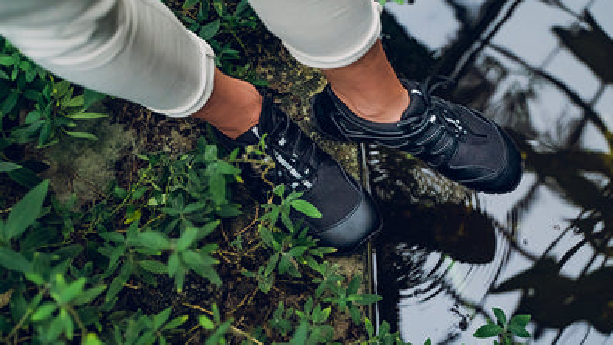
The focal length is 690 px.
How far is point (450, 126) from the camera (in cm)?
91.6
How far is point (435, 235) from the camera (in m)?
0.947
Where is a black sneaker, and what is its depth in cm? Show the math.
Position in the image: (433, 137)
Edge pixels: (314, 103), (522, 163)
Span in pixels = sqrt((522 - 314)^2 + (163 - 103)^2) = 216 px
Physical span ≈ 28.7 cm
Distance = focal length * physical span / span in pixels = 690 * 28.7 / 216 = 91.7 cm
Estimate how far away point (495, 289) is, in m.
0.930
